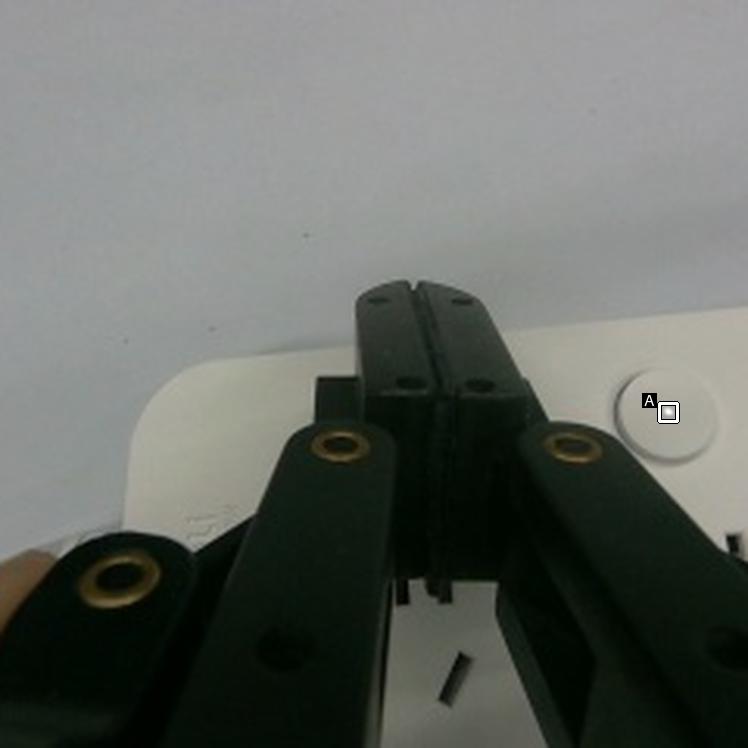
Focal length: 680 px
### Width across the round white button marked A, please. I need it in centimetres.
1.6 centimetres

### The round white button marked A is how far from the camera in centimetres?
10.9 centimetres

